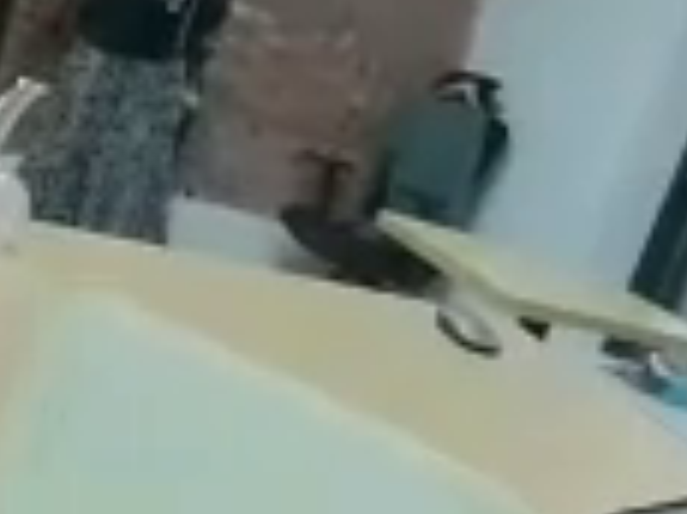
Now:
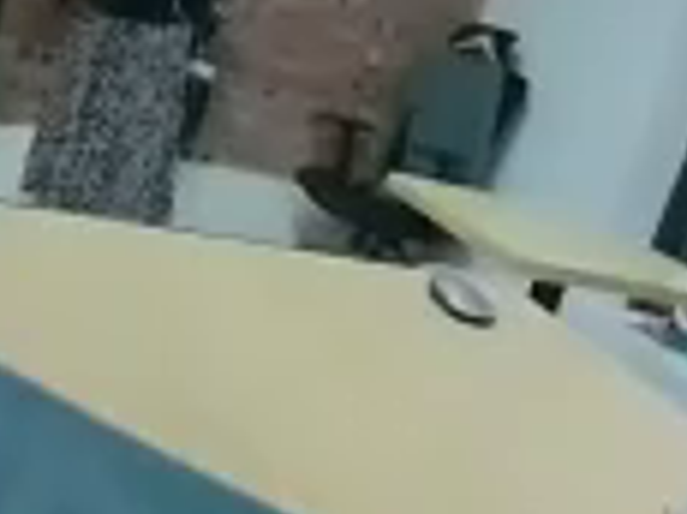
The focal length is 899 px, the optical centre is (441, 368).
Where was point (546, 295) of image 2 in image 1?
[535, 330]
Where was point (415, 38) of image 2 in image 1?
[398, 83]
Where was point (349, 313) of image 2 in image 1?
[374, 333]
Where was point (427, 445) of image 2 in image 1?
[453, 458]
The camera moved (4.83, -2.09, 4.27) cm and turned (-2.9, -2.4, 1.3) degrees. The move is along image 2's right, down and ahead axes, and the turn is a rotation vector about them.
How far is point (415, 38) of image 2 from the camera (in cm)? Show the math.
In image 1: (398, 83)
Lens distortion: too large to triangulate
Estimated depth ≈ 339.5 cm
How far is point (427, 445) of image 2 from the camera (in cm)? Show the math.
In image 1: (453, 458)
Lens distortion: small
Without the rotation = (453, 458) rotated by (2.9, 2.4, -1.3) degrees = (492, 412)
Disparity in x = 492 - 427 = 65 px
Pixels from centre = 492 - 441 = 51 px
Depth = (focal length * move right - pixels from centre * move ahead) / disparity = (899 * 4.83 - 51 * 4.27) / 65 = (4342.17 - 217.77) / 65 = 4124.4 / 65 = 63.5 cm
